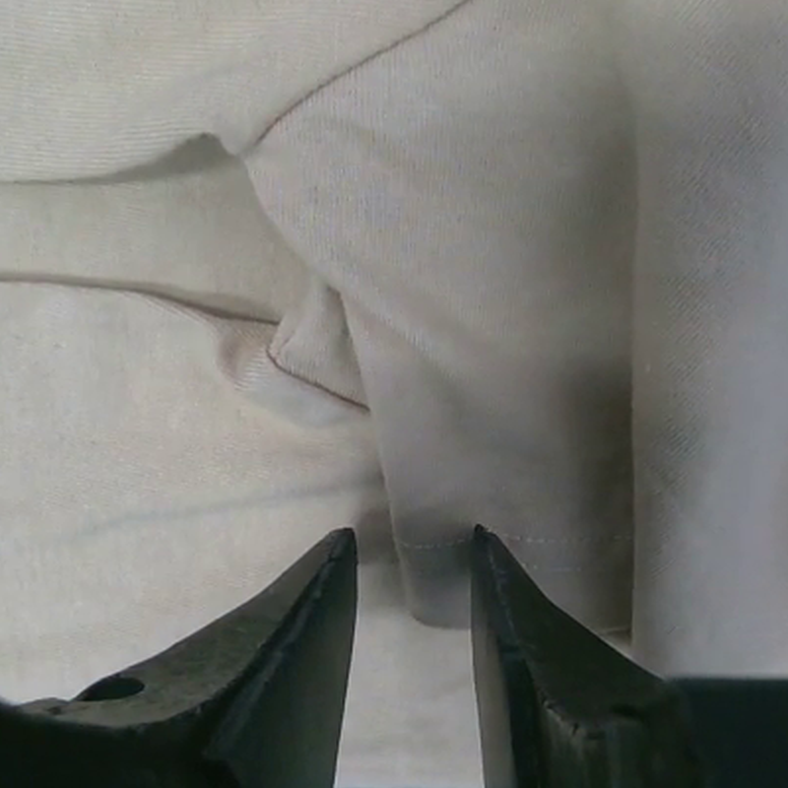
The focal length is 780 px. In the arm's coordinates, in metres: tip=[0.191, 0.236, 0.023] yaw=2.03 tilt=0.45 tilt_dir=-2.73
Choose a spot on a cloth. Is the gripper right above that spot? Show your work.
Cloth: pixel (653, 282)
Where the gripper would land: (412, 536)
Error right in the image ≈ 0.039 m
Error up in the image ≈ 0.053 m
Image right, in the arm's axes = (cos(yaw), sin(yaw)) = (cos(2.03), sin(2.03)) = (-0.443, 0.896)
Image up, in the arm's axes = (-sin(yaw), cos(yaw)) = (-0.896, -0.443)
Move = error right * image right + error up * image up = 0.039 * (-0.443, 0.896) + 0.053 * (-0.896, -0.443) = (-0.065, 0.011) m
Target = tip + move = (0.191, 0.236) + (-0.065, 0.011) = (0.126, 0.247) m
Distance to move = sqrt((-0.065)^2 + 0.011^2) = 0.066 m
Lined up (within 0.02 m)? 0.066 >= 0.02, so no
